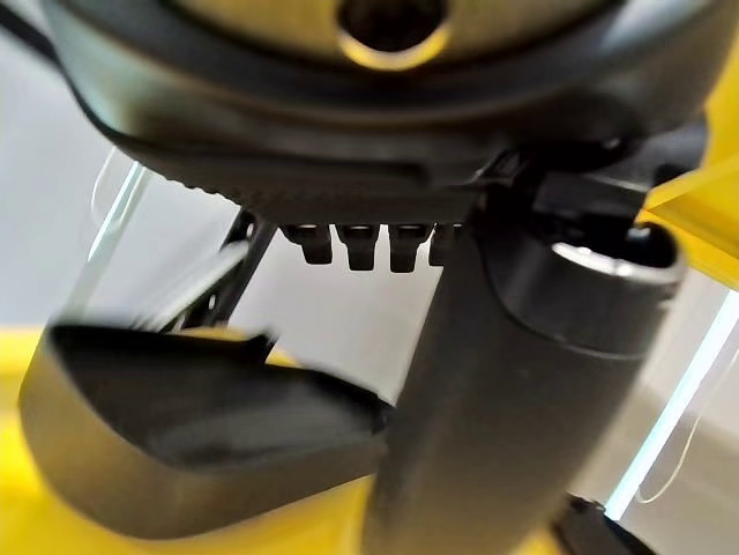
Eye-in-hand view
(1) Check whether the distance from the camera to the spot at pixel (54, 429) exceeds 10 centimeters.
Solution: No.
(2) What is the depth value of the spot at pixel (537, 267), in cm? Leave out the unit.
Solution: 5.1
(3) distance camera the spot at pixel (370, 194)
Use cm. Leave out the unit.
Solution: 6.3
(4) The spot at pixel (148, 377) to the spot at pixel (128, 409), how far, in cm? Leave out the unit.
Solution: 1.4
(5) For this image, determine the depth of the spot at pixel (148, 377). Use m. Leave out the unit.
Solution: 0.079
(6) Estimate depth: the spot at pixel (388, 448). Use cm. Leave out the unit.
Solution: 8.6
